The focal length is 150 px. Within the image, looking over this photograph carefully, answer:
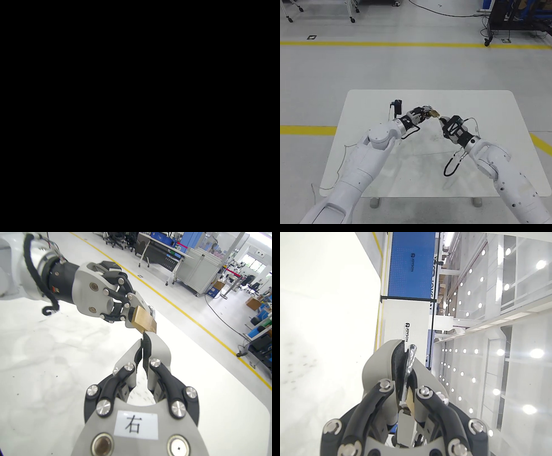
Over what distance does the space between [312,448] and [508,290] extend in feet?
19.45

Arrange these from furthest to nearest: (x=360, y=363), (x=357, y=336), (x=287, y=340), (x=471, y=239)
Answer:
(x=471, y=239)
(x=360, y=363)
(x=357, y=336)
(x=287, y=340)

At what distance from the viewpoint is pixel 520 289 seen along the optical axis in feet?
14.52

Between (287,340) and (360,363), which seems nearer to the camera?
(287,340)

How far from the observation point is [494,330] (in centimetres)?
552.5

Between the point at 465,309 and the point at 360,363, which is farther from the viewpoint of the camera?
the point at 465,309

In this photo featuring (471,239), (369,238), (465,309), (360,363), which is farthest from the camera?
(465,309)

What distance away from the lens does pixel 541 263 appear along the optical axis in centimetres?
385.6

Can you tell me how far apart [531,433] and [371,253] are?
227.76 inches

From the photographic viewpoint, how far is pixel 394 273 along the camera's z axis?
300.2 cm

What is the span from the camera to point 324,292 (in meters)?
0.26

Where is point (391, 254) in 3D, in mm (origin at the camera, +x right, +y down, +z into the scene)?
(-478, -1775, 2973)

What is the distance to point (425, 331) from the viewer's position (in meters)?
3.05

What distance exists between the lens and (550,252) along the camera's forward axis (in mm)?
3663

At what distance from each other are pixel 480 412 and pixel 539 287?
4600 millimetres

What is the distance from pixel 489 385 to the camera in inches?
218.17

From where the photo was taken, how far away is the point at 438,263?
2985 millimetres

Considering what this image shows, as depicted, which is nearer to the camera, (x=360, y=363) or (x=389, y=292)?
(x=360, y=363)

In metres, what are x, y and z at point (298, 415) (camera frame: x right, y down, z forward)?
(-0.194, 0.118, 0.219)

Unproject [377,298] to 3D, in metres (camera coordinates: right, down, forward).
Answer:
(-0.157, -0.184, 0.607)

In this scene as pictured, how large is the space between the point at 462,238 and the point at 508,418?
658.6 cm

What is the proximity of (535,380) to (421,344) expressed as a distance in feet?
11.63

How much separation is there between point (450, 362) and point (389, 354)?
24.969 ft
